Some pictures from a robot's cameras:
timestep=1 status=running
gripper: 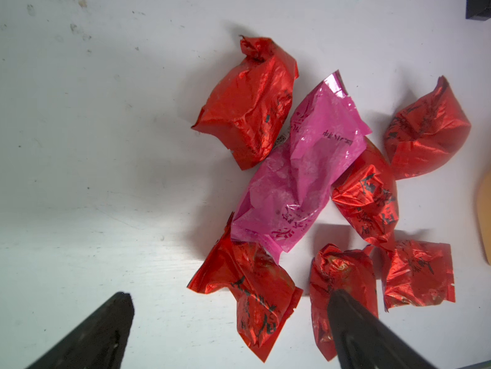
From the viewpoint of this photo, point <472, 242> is 28 centimeters away.
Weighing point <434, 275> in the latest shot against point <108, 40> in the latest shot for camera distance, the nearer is point <108, 40> in the latest shot.
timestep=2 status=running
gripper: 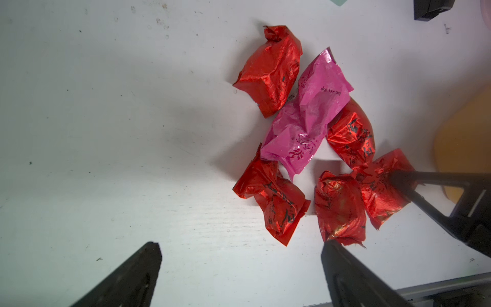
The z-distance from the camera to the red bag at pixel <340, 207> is 19 centimeters.
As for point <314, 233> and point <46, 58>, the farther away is point <314, 233>.
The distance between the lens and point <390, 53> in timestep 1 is 20 centimeters.
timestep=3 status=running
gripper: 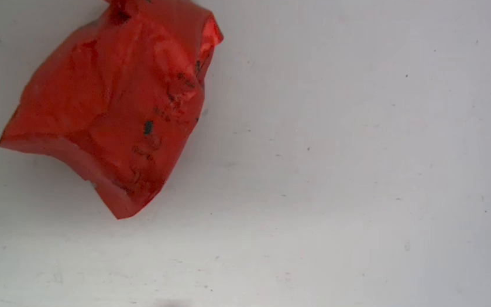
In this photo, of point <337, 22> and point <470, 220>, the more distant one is point <470, 220>.
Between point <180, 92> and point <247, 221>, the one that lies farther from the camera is point <247, 221>.
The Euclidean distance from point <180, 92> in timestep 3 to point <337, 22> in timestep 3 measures 9 centimeters.
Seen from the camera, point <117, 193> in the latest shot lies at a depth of 14 centimeters.
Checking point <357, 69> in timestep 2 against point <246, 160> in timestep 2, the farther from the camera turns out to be point <357, 69> in timestep 2.
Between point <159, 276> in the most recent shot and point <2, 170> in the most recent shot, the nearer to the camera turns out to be point <2, 170> in the most recent shot.
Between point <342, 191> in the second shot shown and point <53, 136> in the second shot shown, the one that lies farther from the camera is point <342, 191> in the second shot shown.
